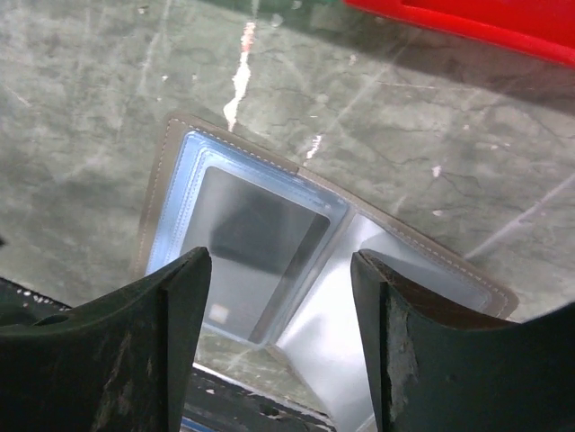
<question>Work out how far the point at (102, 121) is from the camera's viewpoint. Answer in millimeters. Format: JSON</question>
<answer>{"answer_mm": 160}</answer>
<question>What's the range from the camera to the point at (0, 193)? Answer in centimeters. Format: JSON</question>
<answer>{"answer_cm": 19.6}</answer>
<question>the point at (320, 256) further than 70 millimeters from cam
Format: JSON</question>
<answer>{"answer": true}</answer>
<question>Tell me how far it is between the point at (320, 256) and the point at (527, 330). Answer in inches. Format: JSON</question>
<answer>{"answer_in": 4.8}</answer>
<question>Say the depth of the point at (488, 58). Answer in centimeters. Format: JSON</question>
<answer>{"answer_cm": 11.6}</answer>
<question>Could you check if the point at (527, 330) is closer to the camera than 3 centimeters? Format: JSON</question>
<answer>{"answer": false}</answer>
